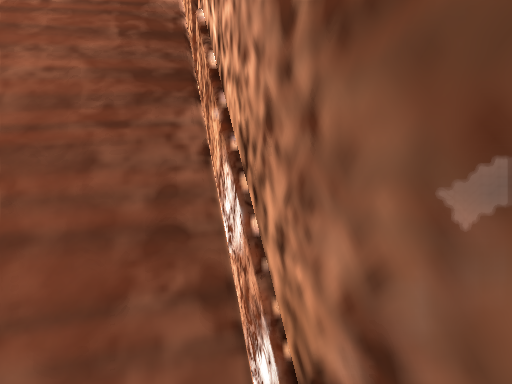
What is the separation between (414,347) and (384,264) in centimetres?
3.2

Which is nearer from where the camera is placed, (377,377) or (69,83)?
(377,377)

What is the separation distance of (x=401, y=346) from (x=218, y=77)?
1.600 feet

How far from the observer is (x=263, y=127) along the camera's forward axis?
0.953 feet

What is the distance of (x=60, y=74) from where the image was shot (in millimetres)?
322

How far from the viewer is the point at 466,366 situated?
0.095 metres

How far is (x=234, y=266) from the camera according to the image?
0.485 m

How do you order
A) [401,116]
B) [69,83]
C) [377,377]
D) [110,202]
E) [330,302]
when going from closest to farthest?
1. [401,116]
2. [377,377]
3. [330,302]
4. [110,202]
5. [69,83]

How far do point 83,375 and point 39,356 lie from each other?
0.092 ft

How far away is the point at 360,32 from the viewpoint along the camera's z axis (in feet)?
0.423

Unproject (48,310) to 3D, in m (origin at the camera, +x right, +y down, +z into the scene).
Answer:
(-0.127, 0.072, 0.189)

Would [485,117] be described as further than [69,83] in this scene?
No

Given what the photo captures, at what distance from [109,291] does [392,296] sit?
6.64 inches

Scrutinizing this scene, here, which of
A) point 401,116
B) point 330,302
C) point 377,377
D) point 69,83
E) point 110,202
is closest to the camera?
point 401,116

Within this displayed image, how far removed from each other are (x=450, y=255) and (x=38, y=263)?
23.3 cm

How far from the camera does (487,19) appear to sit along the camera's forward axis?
0.077 meters

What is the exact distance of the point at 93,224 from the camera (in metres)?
0.226

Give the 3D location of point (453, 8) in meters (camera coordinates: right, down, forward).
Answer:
(0.055, -0.051, 0.086)

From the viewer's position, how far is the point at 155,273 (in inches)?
8.27

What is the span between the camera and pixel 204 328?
193mm

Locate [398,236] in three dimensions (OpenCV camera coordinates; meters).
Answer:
(0.055, 0.017, 0.119)

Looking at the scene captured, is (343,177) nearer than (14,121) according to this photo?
Yes

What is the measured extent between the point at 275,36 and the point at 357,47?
11.7 cm
